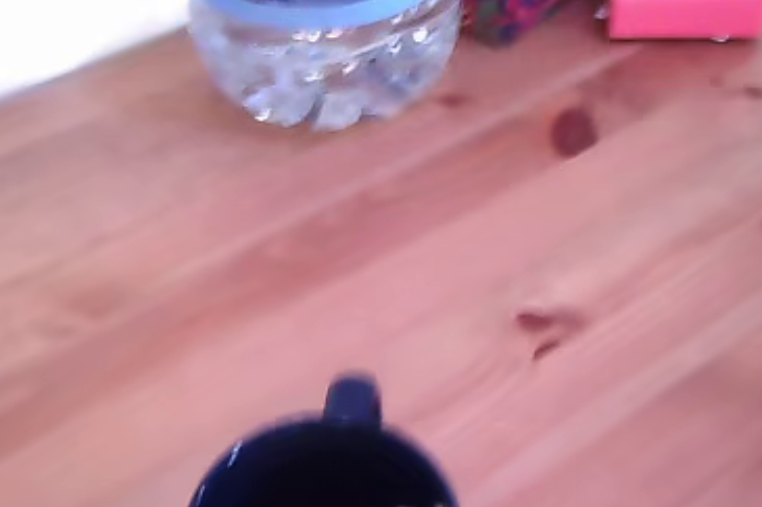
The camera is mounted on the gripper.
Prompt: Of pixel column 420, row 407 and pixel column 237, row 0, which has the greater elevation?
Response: pixel column 237, row 0

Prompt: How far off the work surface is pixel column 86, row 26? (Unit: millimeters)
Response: 22 mm

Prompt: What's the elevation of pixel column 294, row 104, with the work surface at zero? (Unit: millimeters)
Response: 19 mm

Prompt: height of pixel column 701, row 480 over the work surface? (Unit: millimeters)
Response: 0 mm

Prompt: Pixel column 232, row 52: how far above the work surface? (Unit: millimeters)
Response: 47 mm

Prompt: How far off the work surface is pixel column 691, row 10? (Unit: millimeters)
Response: 21 mm

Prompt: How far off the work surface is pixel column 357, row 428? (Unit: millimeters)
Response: 92 mm

